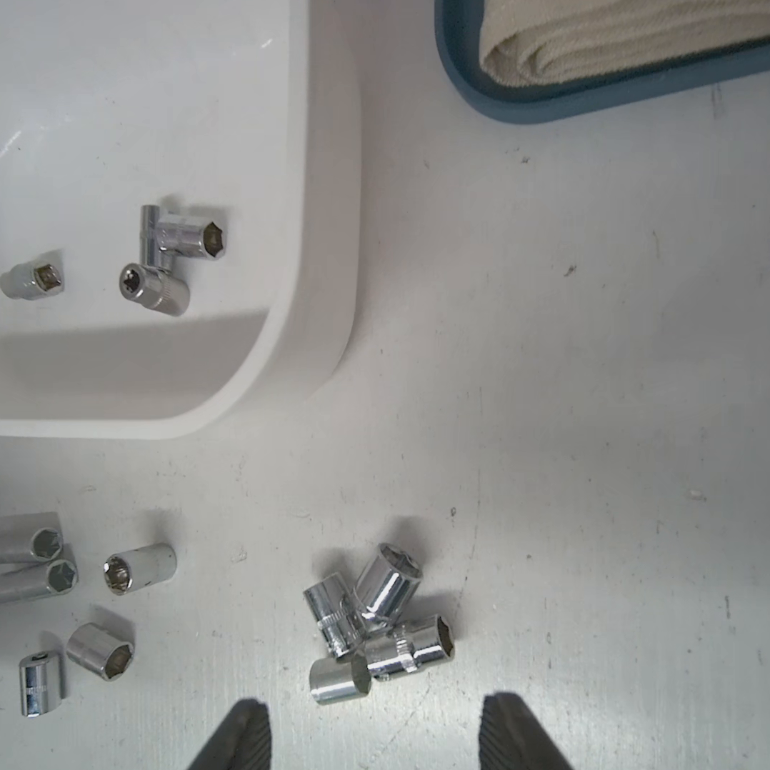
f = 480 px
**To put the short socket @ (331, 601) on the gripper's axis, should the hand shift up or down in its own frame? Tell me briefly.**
You'd move down.

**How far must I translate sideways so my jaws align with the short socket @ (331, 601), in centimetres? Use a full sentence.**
In the left-right direction, the short socket @ (331, 601) is displaced from the claw by 0.5 cm left.

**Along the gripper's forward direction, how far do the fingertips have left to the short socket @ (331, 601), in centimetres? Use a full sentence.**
Only counting the approach direction, the short socket @ (331, 601) is forward of the fingertip plane by 6.9 cm.

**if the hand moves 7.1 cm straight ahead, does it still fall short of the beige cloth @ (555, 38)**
Yes

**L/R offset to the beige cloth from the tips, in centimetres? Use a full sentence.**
The horizontal offset in the image from the tool tip to the beige cloth is 5.9 cm right.

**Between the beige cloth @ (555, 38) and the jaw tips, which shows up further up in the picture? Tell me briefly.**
The beige cloth @ (555, 38) is further up in the picture.

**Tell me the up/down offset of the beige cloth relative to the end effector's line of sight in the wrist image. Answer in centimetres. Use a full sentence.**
Seen from the wrist camera, the beige cloth sits off the gripper axis vertically, at 12.2 cm up.

